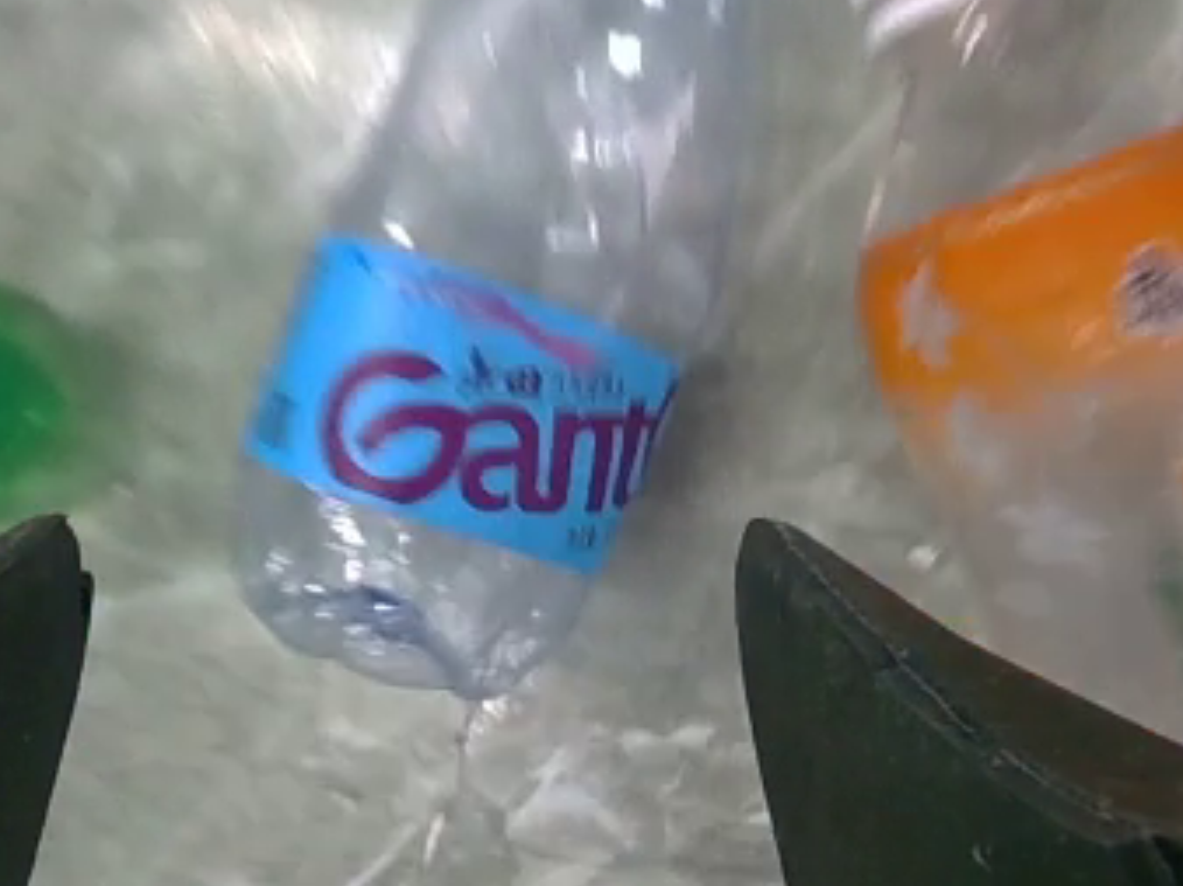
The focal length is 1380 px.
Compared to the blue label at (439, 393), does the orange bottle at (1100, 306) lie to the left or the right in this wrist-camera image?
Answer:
Right.
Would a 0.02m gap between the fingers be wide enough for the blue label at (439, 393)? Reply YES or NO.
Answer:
NO.
